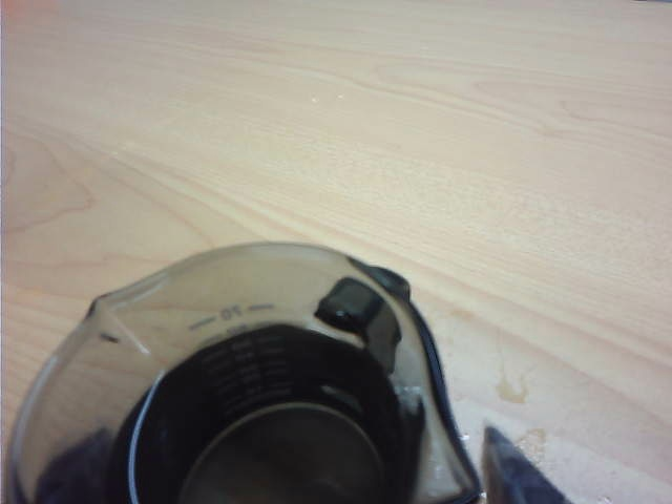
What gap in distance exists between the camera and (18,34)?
0.43 meters

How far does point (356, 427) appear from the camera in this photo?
0.286 ft

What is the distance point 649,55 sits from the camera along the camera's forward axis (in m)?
0.29

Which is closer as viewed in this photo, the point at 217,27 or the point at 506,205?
the point at 506,205

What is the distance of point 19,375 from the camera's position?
0.15 m

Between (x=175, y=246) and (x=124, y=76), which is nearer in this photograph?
(x=175, y=246)

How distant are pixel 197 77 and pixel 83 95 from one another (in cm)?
7.4

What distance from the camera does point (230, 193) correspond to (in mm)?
213

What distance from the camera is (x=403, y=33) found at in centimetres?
35.2

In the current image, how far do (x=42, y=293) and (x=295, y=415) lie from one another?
13.0cm

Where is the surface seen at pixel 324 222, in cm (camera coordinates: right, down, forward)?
(-0.7, -1.1, 19.3)

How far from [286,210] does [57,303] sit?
90 mm

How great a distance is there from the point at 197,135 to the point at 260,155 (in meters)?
0.04

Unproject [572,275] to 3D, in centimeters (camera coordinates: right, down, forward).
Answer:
(7.7, 0.8, 16.1)

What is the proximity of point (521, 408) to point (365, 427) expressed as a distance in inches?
2.35

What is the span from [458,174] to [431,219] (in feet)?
0.11

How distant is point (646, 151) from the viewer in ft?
0.70

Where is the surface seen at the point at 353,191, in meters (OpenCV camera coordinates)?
(0.005, -0.026, 0.207)

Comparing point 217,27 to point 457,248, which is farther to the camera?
point 217,27

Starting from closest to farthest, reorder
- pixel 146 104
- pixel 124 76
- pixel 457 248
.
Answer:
pixel 457 248 < pixel 146 104 < pixel 124 76

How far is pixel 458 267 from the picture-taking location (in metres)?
0.17

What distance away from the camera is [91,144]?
10.15 inches

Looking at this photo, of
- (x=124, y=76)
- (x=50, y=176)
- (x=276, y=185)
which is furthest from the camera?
(x=124, y=76)
